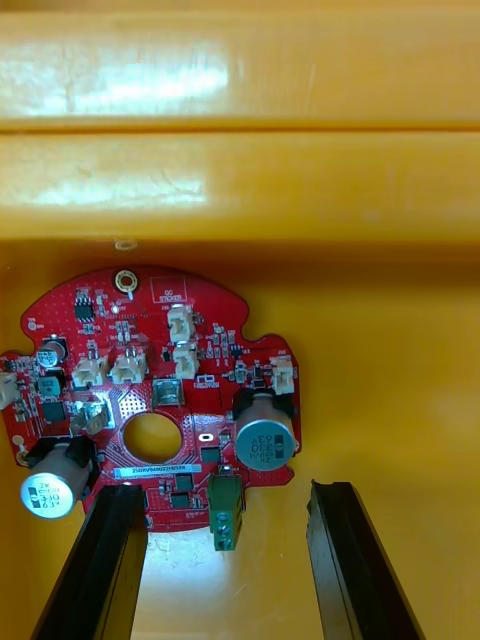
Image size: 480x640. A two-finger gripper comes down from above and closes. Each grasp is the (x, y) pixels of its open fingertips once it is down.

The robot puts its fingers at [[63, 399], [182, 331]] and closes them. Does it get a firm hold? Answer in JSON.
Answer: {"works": false, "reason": "blocked"}

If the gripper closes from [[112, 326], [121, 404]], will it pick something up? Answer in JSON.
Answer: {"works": true}

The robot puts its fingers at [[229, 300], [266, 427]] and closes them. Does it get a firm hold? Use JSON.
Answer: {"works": false, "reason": "misses"}

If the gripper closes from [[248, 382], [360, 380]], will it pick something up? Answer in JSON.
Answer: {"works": false, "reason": "misses"}

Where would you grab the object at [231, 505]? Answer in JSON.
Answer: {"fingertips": [[176, 504], [276, 503]]}

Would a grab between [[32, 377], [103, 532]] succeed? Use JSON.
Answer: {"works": true}

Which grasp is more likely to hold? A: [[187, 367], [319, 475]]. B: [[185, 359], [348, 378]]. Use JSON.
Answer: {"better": "A", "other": "slips"}

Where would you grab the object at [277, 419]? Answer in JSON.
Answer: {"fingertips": [[221, 362], [318, 449]]}

